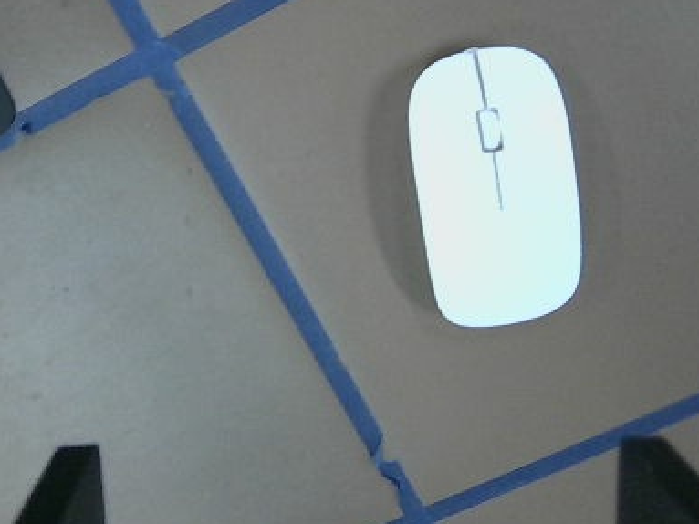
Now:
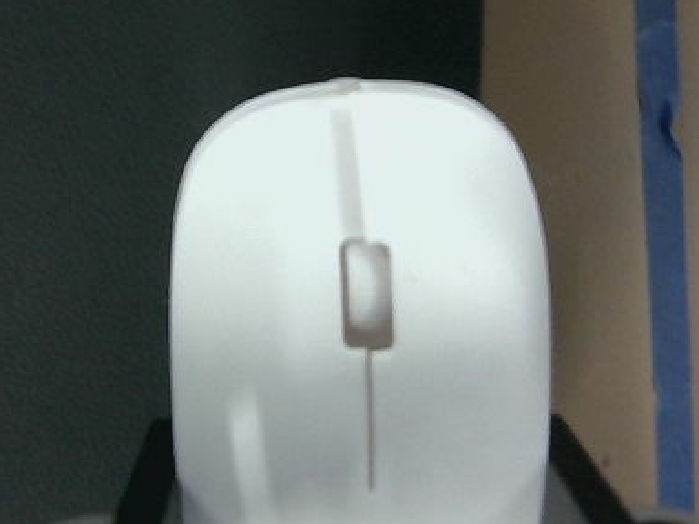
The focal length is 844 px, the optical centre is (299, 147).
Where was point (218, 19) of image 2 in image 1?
out of view
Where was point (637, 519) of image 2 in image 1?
on the gripper
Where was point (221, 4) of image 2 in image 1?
out of view
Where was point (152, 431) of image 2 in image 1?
on the gripper
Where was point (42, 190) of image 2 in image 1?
out of view
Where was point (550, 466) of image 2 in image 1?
on the gripper
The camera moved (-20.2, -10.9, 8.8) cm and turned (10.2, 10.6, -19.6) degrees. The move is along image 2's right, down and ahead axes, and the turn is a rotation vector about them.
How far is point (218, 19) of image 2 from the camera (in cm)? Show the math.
Same point in image 1: out of view, so can't triangulate
Depth ≈ 18.5 cm
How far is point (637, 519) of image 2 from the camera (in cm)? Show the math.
Same point in image 1: it moves with the camera, so can't triangulate
Depth ≈ 11.8 cm
